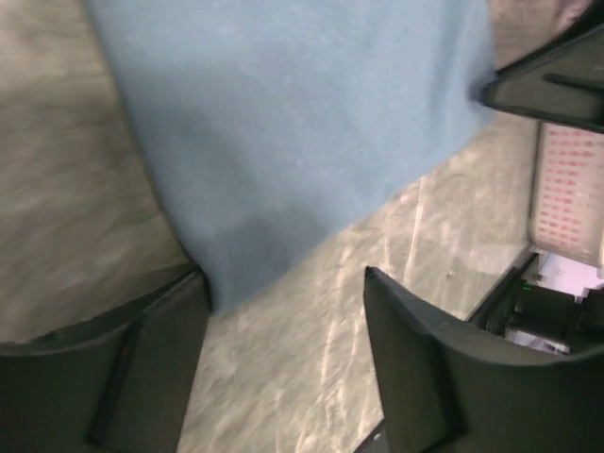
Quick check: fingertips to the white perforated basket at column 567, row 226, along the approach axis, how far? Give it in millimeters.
210 millimeters

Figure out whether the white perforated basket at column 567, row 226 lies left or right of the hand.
right

